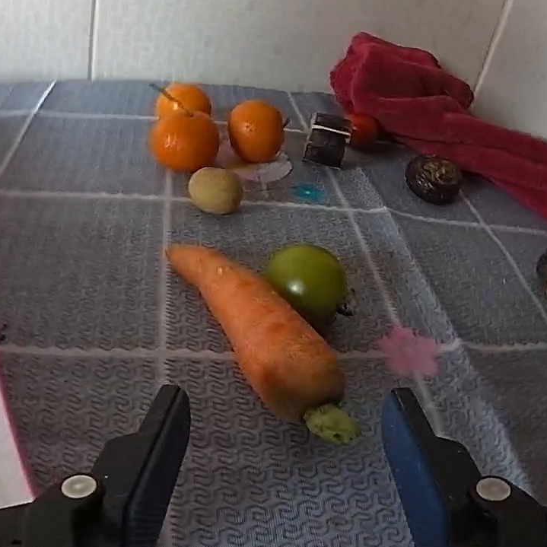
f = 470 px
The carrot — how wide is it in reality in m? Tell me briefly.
Approximately 0.027m.
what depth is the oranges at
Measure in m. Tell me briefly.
Somewhere near 0.257m.
